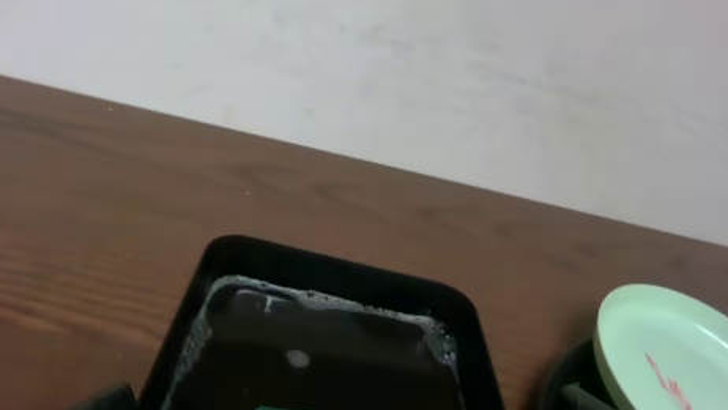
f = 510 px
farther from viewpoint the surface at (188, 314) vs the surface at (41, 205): The surface at (41, 205).
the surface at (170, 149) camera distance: 49.1 centimeters.
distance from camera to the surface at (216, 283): 32.7 centimeters.
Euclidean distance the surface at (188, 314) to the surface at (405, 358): 14.1 centimeters.
